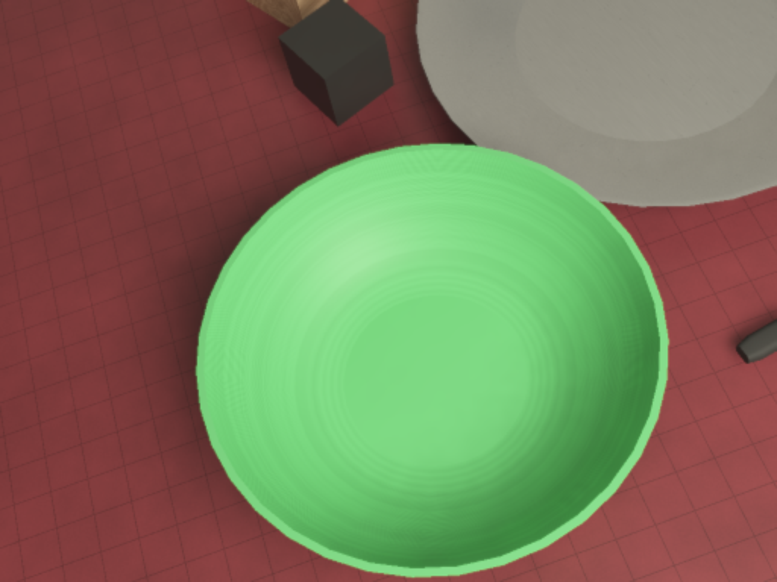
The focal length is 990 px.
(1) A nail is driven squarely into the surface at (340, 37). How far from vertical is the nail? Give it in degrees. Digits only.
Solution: 0
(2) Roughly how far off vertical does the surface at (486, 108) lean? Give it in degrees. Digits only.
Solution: 65
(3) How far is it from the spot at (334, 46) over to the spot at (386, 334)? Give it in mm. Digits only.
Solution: 144
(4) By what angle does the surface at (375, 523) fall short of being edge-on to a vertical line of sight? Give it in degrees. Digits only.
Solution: 47
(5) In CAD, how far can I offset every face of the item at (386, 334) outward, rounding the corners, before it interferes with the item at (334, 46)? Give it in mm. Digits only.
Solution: 56
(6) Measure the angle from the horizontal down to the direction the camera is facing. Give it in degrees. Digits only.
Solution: 62
